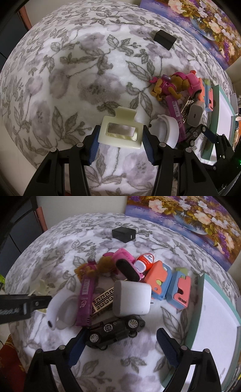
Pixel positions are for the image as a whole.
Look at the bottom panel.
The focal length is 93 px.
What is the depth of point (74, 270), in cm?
13.7
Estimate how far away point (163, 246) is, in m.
0.201
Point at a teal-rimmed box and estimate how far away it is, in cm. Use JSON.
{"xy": [200, 301], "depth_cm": 11.5}
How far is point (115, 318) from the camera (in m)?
0.107
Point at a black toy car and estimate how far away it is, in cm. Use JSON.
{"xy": [116, 330], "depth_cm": 9.6}
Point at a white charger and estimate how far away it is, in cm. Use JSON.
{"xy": [132, 299], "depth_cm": 10.4}
